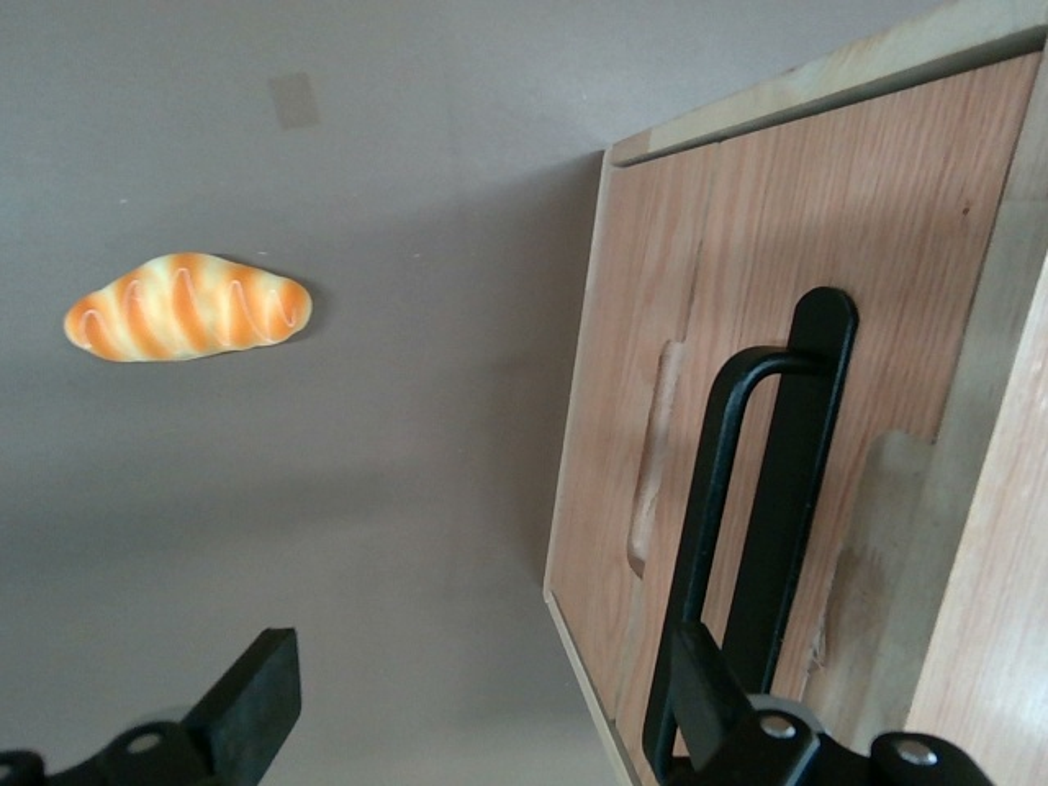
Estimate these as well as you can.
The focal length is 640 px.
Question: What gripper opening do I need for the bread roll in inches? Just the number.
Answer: 2.4

